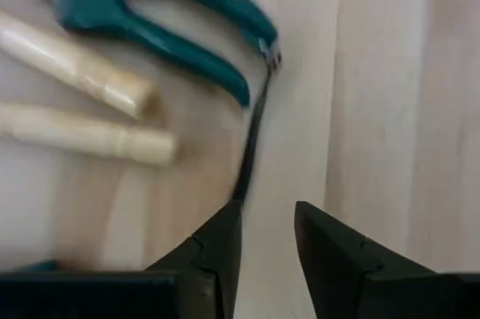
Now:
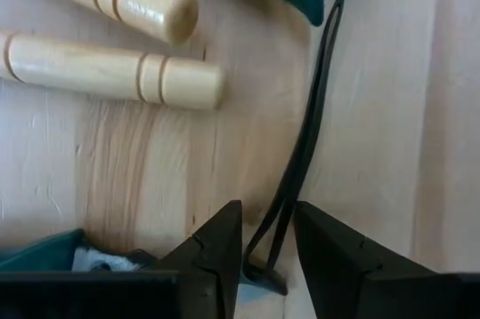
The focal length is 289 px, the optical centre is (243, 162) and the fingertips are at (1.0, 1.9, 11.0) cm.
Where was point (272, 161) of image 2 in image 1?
[214, 206]
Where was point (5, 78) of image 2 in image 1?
[0, 136]
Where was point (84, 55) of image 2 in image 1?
[69, 121]
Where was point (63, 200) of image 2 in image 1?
[40, 234]
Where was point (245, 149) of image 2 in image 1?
[193, 197]
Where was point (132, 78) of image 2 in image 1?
[106, 139]
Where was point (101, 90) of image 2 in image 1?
[81, 147]
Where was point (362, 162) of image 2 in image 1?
[283, 207]
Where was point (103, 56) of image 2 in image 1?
[84, 122]
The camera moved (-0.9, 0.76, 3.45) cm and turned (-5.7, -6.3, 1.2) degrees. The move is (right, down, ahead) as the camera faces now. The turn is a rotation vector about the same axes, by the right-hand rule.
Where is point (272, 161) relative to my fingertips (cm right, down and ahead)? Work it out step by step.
Same point in image 1: (214, 206)
Lens distortion: small
With the camera's turn undone = (214, 206) rotated by (5.7, 6.3, -1.2) degrees = (247, 177)
Shift in x = 247 - 272 = -25 px
Pixels from centre = 247 - 243 = 4 px
Depth = (focal length × move right - pixels from centre × move ahead) / shift = (289 × (-0.9) - 4 × 3.45) / (-25) = (-260.1 - 13.8) / (-25) = -273.9 / (-25) = 11.0 cm
Right of the camera = (x - centre x) × depth / focal length = (272 - 243) × 11.0 / 289 = 1.1 cm
Down from the camera = (y - centre y) × depth / focal length = (161 - 162) × 11.0 / 289 = 0.0 cm
From the fingertips = (right, down, depth) - fingertips = (1.1, 0.0, 11.0) - (1.0, 1.9, 11.0) = (0.1, -1.9, 0.0) cm
If I closed now, would that point be between the fingertips? no
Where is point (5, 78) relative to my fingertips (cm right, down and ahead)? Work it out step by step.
Same point in image 1: (0, 136)
Lens distortion: small
With the camera's turn undone = (0, 136) rotated by (5.7, 6.3, -1.2) degrees = (47, 114)
Shift in x = 47 - 5 = 42 px
Pixels from centre = 47 - 243 = -196 px
Depth = (focal length × move right - pixels from centre × move ahead) / shift = (289 × (-0.9) - (-196) × 3.45) / 42 = (-260.1 - (-676.2)) / 42 = 416.1 / 42 = 9.9 cm
Right of the camera = (x - centre x) × depth / focal length = (5 - 243) × 9.9 / 289 = -8.2 cm
Down from the camera = (y - centre y) × depth / focal length = (78 - 162) × 9.9 / 289 = -2.9 cm
From the fingertips = (right, down, depth) - fingertips = (-8.2, -2.9, 9.9) - (1.0, 1.9, 11.0) = (-9.2, -4.8, -1.1) cm
If I closed now, would that point be between the fingertips? no
